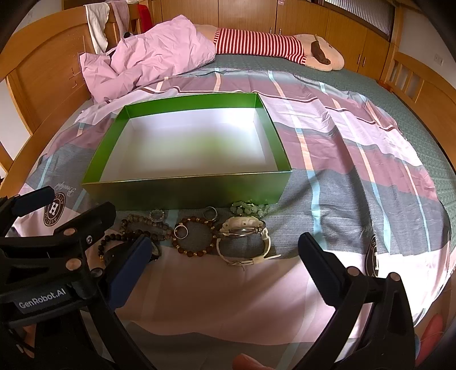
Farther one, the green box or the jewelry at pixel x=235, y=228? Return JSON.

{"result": "green box"}

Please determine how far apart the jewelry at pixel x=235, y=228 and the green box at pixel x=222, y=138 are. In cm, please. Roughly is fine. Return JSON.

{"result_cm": 19}

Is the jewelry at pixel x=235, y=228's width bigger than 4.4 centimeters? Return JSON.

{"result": true}

